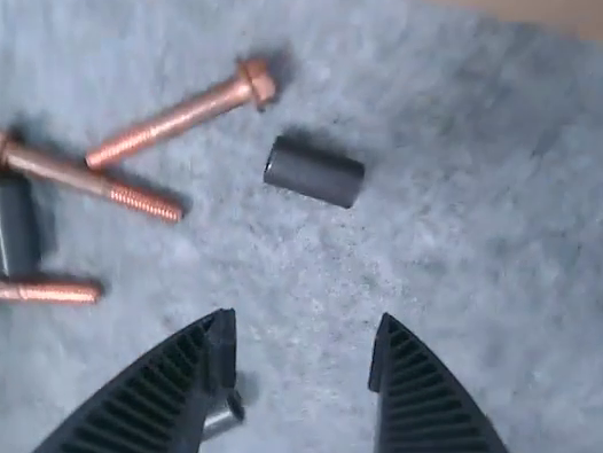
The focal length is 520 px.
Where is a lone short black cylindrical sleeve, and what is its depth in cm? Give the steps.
Location: (314, 172)
Endpoints: (268, 156), (361, 185)
Size in pixels = sqrt((361 - 268)^2 + (185 - 156)^2) = 97 px
Physical size: about 3.5 cm
Distance = focal length * physical size / size in pixels = 520 * 3.5 / 97 = 18.8 cm
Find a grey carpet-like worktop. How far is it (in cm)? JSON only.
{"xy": [495, 231], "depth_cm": 20.5}
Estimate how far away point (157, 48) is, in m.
0.186
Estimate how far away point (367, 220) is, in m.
0.204
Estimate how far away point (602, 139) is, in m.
0.196
